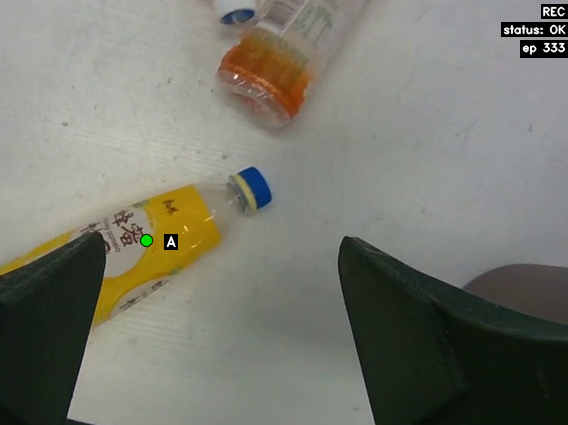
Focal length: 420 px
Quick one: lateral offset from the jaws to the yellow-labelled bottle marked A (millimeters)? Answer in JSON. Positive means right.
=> {"right_mm": -49}
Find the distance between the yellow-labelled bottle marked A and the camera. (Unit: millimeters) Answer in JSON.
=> {"answer_mm": 265}
